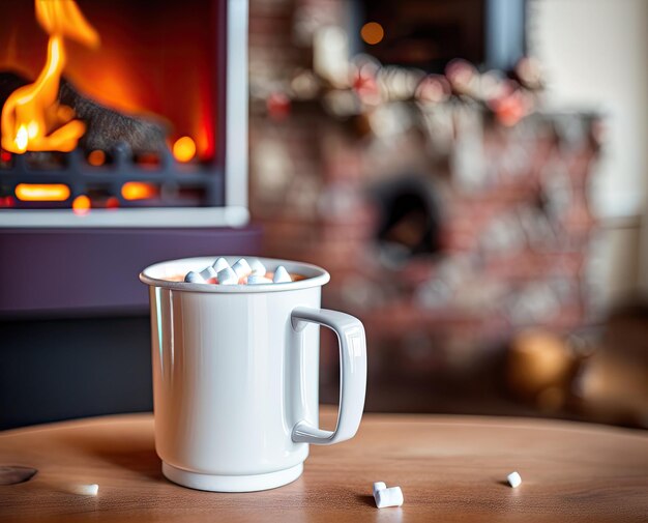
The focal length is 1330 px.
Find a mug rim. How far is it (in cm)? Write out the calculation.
Position in the image: (206, 261)
Edges: (140, 273), (328, 275)
Span in pixels = sqrt((328 - 140)^2 + (275 - 273)^2) = 188 px
Actual span ≈ 9.6 cm
Depth = focal length * actual span / span in pixels = 1330 * 9.6 / 188 = 67.9 cm
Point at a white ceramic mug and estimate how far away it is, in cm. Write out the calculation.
Position in the image: (245, 376)
Edges: (235, 256), (245, 490)
Span in pixels = sqrt((245 - 235)^2 + (490 - 256)^2) = 234 px
Actual span ≈ 11.3 cm
Depth = focal length * actual span / span in pixels = 1330 * 11.3 / 234 = 64.2 cm
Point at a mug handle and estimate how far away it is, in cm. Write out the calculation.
Position in the image: (346, 375)
Edges: (337, 312), (337, 442)
Span in pixels = 442 - 312 = 130 px
Actual span ≈ 6.1 cm
Depth = focal length * actual span / span in pixels = 1330 * 6.1 / 130 = 62.4 cm
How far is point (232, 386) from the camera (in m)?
0.635
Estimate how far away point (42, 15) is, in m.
1.020
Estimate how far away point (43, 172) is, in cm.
101.5
